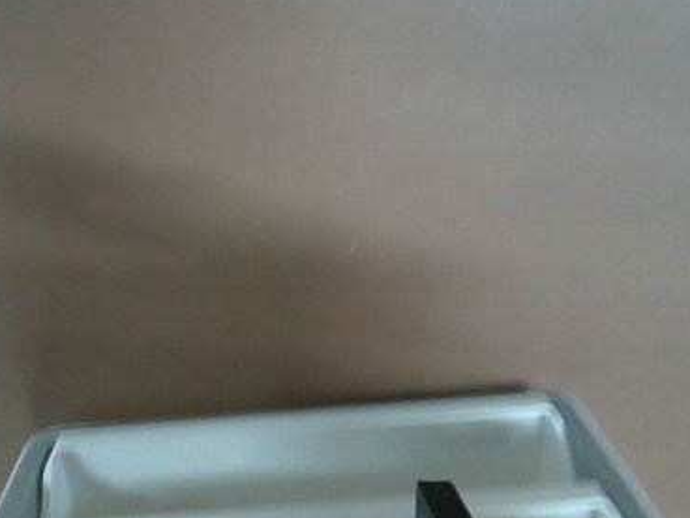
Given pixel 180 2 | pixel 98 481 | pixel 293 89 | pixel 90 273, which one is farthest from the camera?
pixel 98 481

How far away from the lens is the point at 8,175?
1.016 ft

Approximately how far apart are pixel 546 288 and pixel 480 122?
9.2cm

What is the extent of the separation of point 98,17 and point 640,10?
226 mm

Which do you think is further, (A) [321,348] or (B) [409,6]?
(A) [321,348]

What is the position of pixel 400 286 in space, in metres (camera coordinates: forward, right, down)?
(0.359, 0.026, 0.013)

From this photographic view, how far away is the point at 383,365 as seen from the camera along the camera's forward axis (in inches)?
14.86

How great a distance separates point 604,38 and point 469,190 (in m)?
0.085

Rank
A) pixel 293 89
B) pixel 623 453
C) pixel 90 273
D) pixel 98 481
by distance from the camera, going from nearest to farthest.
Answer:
1. pixel 293 89
2. pixel 90 273
3. pixel 98 481
4. pixel 623 453

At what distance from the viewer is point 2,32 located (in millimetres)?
283

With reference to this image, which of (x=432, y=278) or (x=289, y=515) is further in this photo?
(x=432, y=278)

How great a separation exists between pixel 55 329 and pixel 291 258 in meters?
0.122

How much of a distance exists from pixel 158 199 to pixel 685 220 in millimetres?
247

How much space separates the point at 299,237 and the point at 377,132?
0.061m

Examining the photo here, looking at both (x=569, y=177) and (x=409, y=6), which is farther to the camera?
(x=569, y=177)

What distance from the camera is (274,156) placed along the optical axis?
1.059ft

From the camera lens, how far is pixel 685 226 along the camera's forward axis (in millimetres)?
364

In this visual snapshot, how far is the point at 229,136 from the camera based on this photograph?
316mm

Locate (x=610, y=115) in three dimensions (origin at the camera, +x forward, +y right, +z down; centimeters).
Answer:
(33.5, 11.6, -6.4)

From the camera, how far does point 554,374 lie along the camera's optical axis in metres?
0.392

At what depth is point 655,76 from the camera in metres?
0.329

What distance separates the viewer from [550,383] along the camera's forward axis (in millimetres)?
395

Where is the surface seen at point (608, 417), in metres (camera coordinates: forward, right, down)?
(0.408, 0.138, 0.083)
